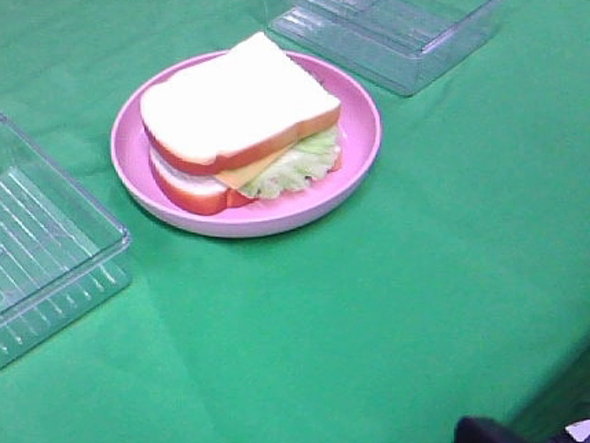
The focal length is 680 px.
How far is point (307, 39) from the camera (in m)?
0.641
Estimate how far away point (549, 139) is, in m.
0.540
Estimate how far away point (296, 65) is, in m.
0.529
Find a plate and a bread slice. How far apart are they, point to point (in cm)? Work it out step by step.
Plate: pixel (293, 209), depth ≈ 48.1 cm
Bread slice: pixel (245, 103), depth ≈ 50.7 cm
Offset in the image plane ≈ 8.8 cm
Depth offset = 50.7 - 48.1 = 2.6 cm
Distance = √(offset in the image plane² + depth offset²) = √(8.8² + 2.6²) = 9.2 cm
